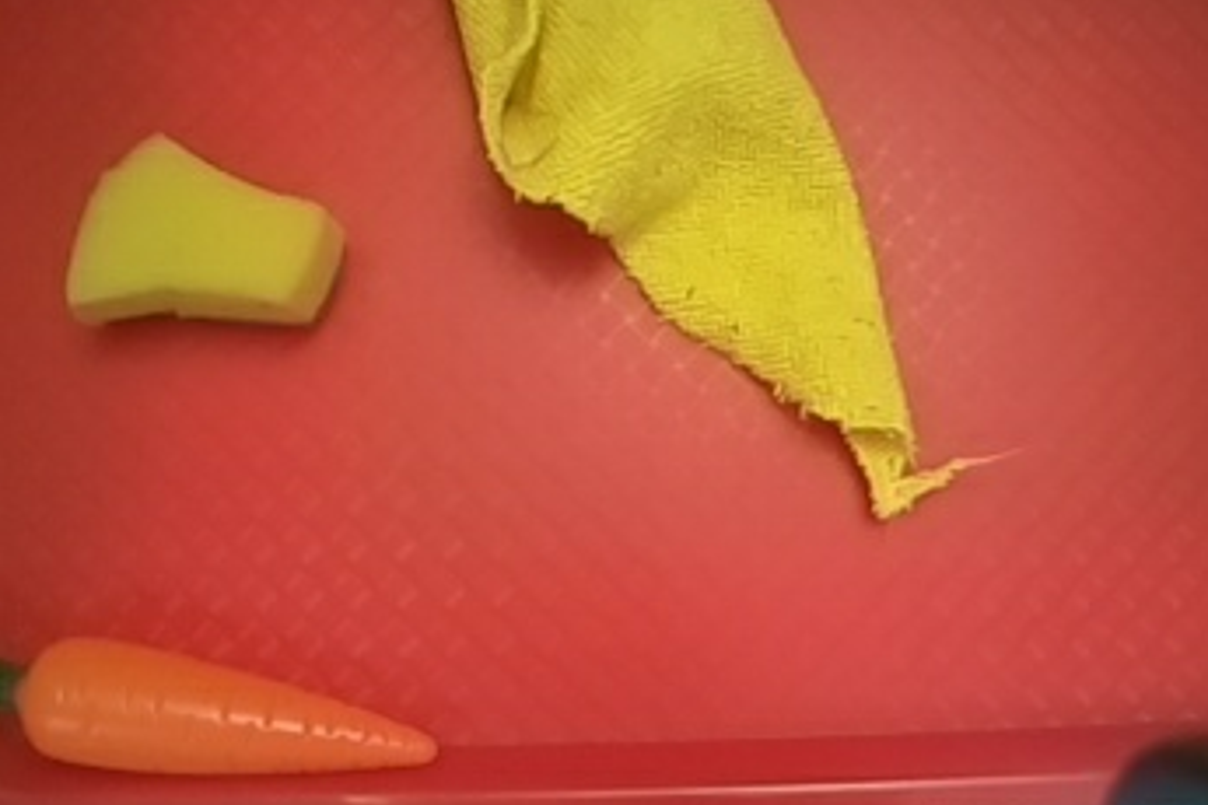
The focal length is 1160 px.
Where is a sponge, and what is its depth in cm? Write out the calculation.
Pixel: (204, 239)
Endpoints: (79, 228), (345, 233)
Apparent size = sqrt((345 - 79)**2 + (233 - 228)**2) = 266 px
Actual size ~ 6.6 cm
Depth = focal length * actual size / apparent size = 1160 * 6.6 / 266 = 28.8 cm
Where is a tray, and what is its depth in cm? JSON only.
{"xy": [656, 785], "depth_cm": 26.7}
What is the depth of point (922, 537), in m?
0.29
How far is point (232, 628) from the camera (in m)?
0.29
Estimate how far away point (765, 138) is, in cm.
29.0
